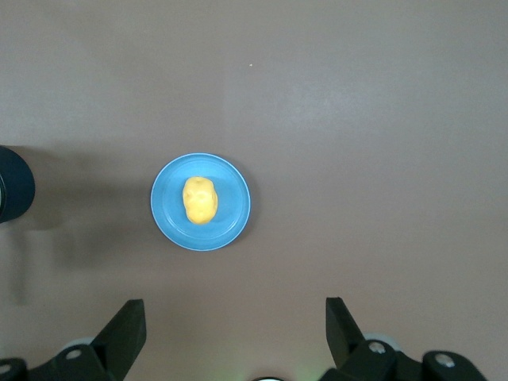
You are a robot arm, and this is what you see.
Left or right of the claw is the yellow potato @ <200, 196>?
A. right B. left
B. left
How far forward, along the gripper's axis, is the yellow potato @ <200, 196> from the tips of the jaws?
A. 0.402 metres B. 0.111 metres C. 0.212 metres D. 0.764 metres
A. 0.402 metres
